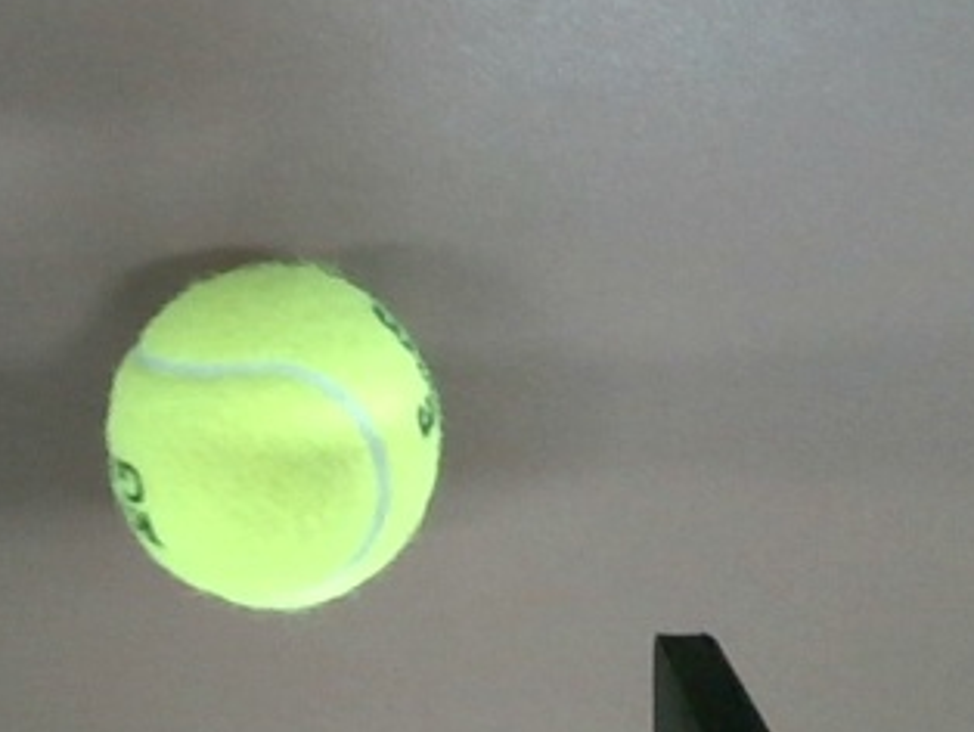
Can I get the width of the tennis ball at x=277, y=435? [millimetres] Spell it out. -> Sixty-six millimetres.
